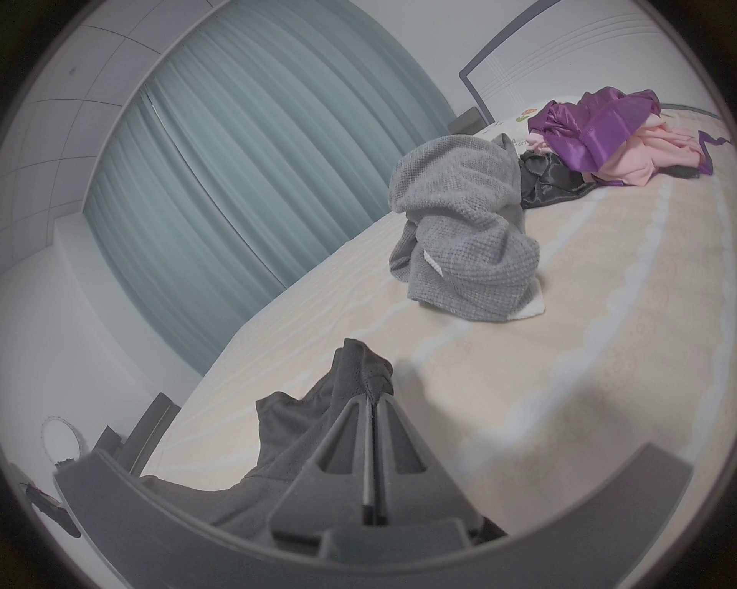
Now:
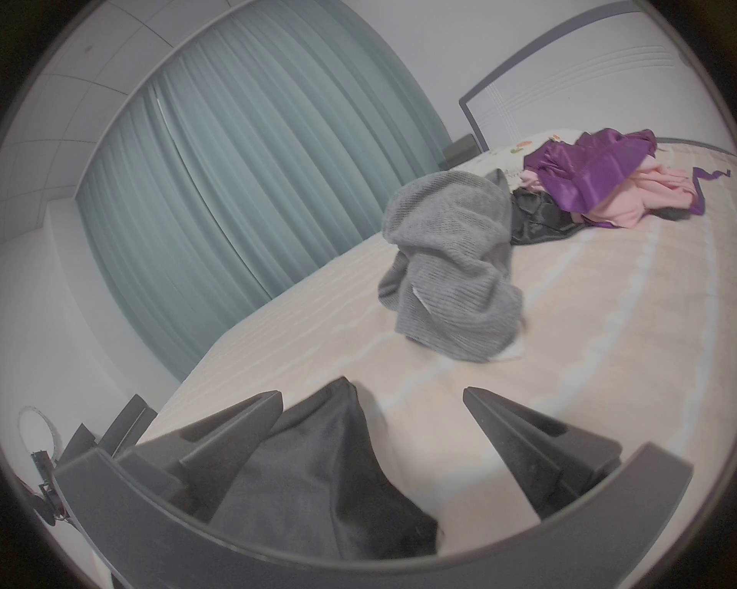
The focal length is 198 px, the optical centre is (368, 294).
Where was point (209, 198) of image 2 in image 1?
[216, 195]
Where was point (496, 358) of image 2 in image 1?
[515, 316]
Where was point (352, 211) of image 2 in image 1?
[359, 195]
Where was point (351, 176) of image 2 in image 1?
[356, 160]
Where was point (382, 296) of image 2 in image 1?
[394, 269]
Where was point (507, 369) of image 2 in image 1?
[528, 326]
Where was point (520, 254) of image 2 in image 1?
[532, 216]
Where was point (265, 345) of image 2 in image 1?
[282, 330]
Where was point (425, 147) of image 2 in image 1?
[428, 124]
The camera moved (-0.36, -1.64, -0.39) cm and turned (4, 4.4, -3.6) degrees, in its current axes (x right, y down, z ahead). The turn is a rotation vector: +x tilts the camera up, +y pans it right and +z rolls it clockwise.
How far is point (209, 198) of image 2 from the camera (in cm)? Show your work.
Match in image 1: (216, 195)
Lens distortion: too large to triangulate
Estimated depth ≈ 106.7 cm
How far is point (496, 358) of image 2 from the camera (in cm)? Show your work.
Match in image 1: (515, 316)
Lens distortion: too large to triangulate
Estimated depth ≈ 11.5 cm
